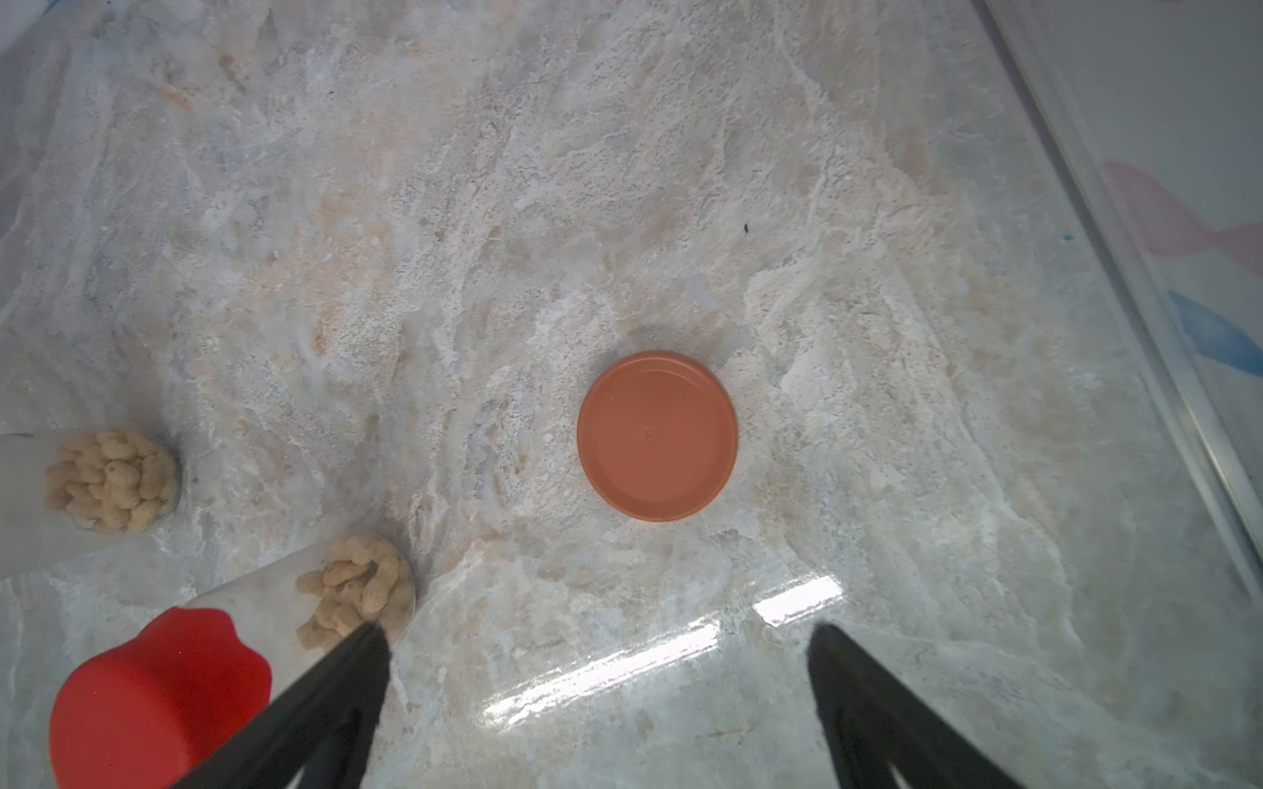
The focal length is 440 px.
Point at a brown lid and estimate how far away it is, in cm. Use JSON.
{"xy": [655, 415], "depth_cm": 22.3}
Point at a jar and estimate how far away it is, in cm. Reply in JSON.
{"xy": [155, 702], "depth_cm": 14.7}
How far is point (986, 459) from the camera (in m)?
0.213
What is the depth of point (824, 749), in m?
0.231
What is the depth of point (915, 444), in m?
0.219
